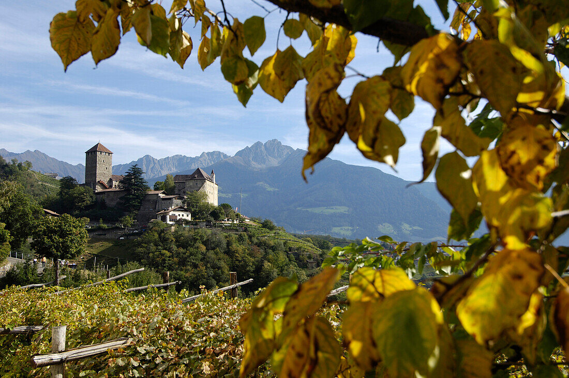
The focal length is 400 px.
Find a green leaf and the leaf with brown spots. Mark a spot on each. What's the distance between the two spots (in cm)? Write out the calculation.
Green leaf: pixel (264, 323), depth ≈ 47.4 cm
Leaf with brown spots: pixel (500, 294), depth ≈ 38.9 cm
Difference across the image ≈ 24.4 cm
Depth difference = 47.4 − 38.9 = 8.5 cm
Straight-line distance = √(difference across the image² + depth difference²) = √(24.4² + 8.5²) = 25.8 cm
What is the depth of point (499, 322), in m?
0.388
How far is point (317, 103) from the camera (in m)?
0.471
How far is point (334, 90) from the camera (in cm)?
47.2
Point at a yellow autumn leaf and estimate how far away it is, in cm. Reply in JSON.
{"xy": [508, 202], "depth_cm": 40.9}
